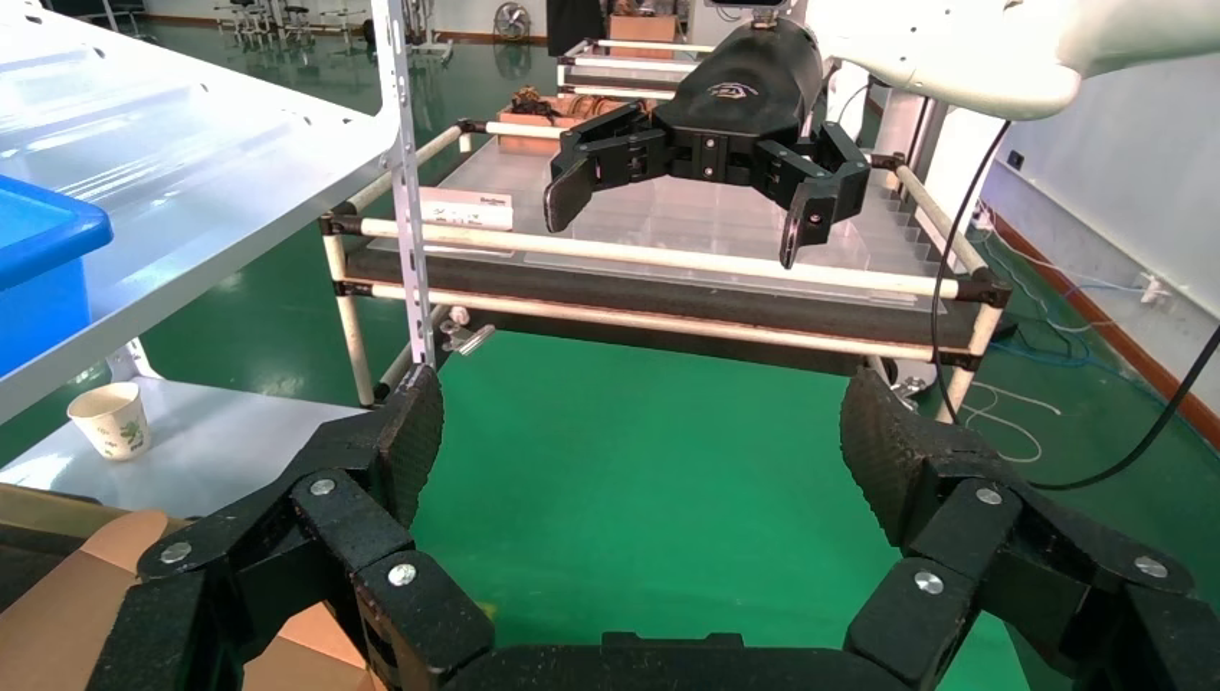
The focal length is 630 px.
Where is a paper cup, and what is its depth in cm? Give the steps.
Location: (111, 418)
Edges: (98, 387), (122, 459)
Span in pixels = √((122 − 98)² + (459 − 387)²) = 76 px
Real span ≈ 9.3 cm
Distance from the camera = focal length × real span ÷ span in pixels = 630 × 9.3 ÷ 76 = 77.1 cm
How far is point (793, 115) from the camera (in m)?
0.318
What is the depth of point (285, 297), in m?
2.373
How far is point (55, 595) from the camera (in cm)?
40.7
